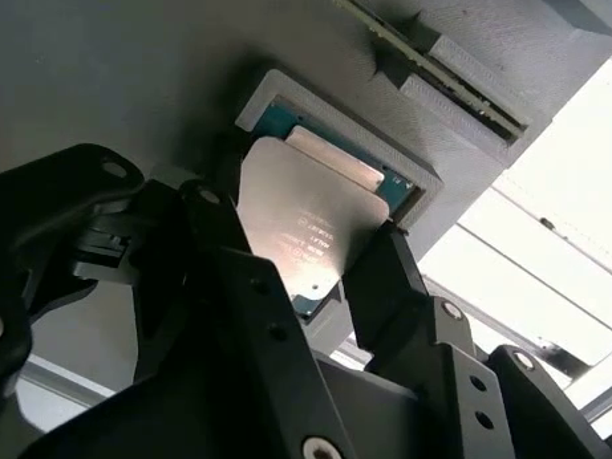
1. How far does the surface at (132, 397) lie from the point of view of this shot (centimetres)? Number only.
6.8
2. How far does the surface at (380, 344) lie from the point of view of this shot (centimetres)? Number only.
12.8
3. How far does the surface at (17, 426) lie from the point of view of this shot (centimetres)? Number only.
6.0
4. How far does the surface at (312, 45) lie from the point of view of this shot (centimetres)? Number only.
13.8
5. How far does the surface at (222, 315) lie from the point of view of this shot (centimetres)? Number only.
8.0
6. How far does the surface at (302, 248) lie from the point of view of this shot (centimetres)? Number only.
14.6
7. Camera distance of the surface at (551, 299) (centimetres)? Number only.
19.1
